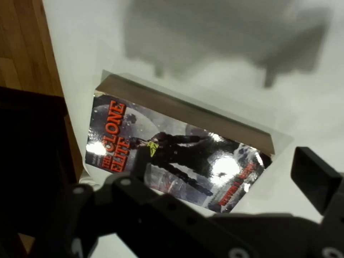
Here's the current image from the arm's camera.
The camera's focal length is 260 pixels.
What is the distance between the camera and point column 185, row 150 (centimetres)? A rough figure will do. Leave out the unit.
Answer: 25
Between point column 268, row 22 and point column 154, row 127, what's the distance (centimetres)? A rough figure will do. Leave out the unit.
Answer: 13
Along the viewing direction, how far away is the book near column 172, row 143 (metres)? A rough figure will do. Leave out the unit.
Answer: 0.25
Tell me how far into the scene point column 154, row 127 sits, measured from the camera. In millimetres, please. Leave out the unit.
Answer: 243
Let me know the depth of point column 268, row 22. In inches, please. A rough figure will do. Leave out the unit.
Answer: 8
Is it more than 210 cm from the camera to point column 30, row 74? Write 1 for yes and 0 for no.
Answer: 0
